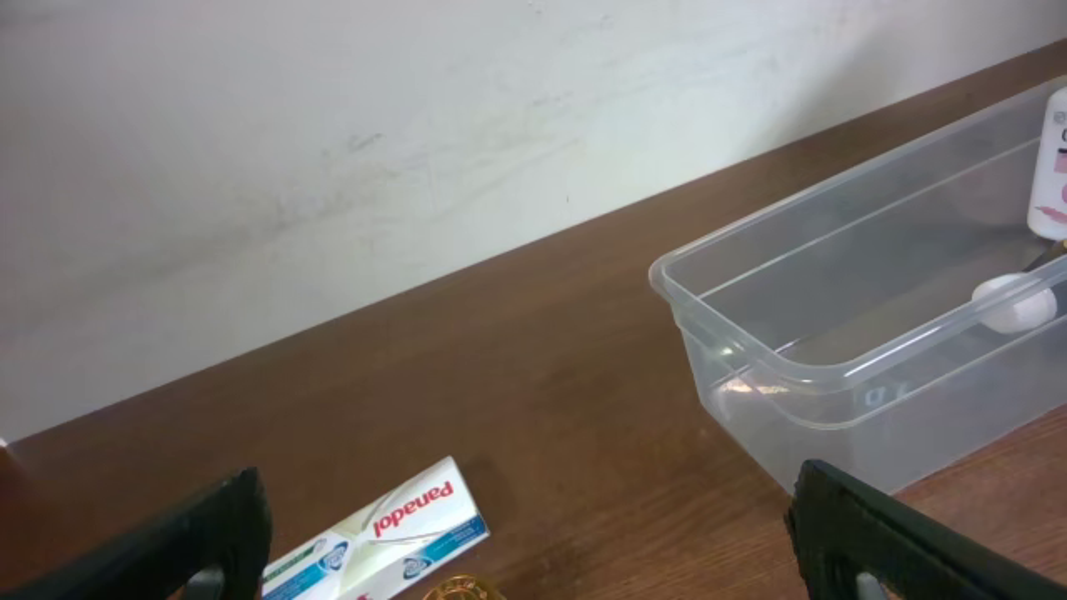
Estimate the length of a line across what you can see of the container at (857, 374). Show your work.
Actual size ~ 15.9 cm
Edges: (852, 170), (977, 447)
Size in the image = sqrt((977 - 852)**2 + (447 - 170)**2) = 304 px
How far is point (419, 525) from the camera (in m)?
0.288
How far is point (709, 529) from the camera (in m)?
0.264
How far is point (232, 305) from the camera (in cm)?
59.6
